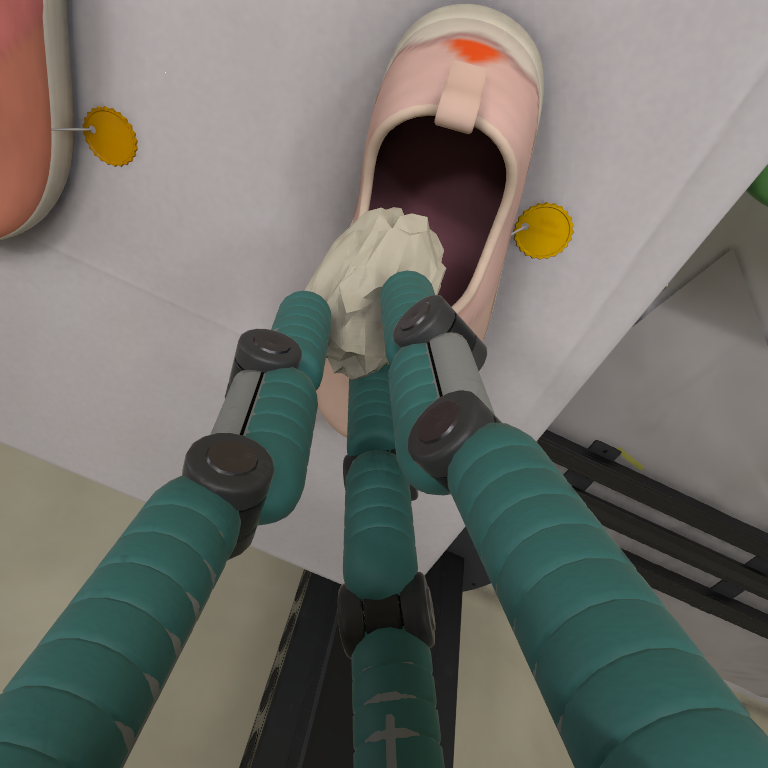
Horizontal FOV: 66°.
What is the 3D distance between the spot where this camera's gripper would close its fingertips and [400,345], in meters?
0.038

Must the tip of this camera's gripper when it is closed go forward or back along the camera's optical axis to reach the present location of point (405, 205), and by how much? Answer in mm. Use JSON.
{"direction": "forward", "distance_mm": 118}

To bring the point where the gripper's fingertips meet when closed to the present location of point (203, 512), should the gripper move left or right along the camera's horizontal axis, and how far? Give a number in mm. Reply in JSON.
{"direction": "left", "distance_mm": 21}

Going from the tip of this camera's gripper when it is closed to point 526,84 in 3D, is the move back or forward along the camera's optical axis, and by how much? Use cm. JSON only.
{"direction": "forward", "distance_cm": 5.6}

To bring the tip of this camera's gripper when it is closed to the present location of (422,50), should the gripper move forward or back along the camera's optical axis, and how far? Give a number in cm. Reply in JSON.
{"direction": "forward", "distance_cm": 5.3}

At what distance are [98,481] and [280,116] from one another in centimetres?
32.5

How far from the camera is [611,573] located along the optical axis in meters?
0.061

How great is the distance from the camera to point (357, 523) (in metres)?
0.126

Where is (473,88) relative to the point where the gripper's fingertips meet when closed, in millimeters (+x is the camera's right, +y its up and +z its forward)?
(37, 91, 33)

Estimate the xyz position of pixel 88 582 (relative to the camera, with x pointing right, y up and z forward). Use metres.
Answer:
(-0.039, -0.026, 0.077)

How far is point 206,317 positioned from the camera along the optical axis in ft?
1.182

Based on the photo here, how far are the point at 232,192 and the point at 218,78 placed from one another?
54 mm

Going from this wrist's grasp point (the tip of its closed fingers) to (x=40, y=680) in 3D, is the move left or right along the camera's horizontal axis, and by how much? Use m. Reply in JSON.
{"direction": "left", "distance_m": 0.031}

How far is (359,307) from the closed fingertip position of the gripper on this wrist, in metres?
0.012

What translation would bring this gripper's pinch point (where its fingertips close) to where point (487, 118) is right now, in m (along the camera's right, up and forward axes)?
(0.042, 0.082, 0.035)

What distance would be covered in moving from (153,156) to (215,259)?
0.061m

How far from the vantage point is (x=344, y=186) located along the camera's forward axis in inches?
11.87

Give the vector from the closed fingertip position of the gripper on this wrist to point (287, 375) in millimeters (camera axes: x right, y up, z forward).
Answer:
(-15, -8, -39)

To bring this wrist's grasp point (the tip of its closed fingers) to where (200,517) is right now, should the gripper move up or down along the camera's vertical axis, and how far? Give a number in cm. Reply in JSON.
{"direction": "down", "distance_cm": 3.0}

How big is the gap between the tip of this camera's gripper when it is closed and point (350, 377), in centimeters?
1.0
